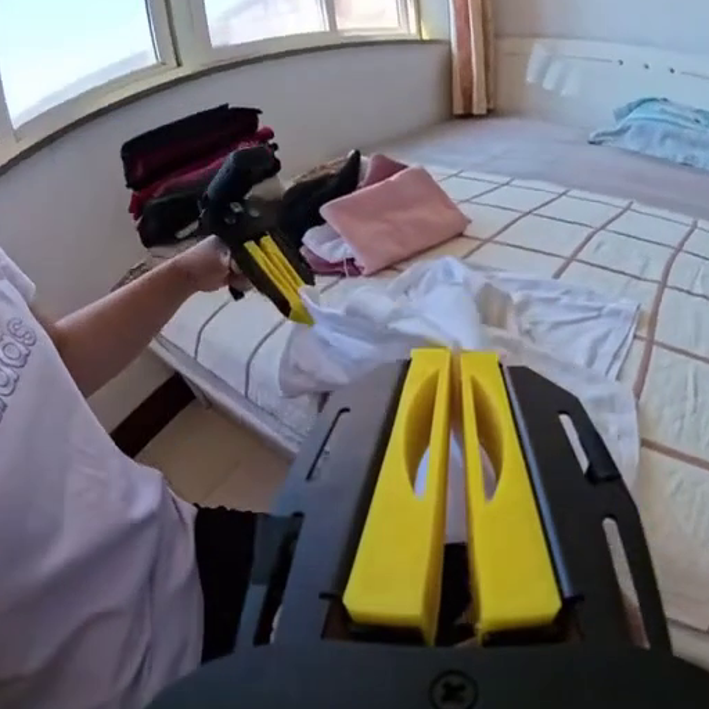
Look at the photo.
distance from camera to the spot at (539,139) ... 1396 mm.
more remote of the spot at (654,465) and the spot at (555,359) ... The spot at (555,359).
the spot at (699,456) distance to camera ... 276 mm.
nearest pick (the spot at (495,143), the spot at (326,194)) ... The spot at (326,194).
the spot at (510,162) distance from lens ... 1157 mm.
3D distance between the spot at (326,194) and the spot at (539,139) ... 1225 mm.
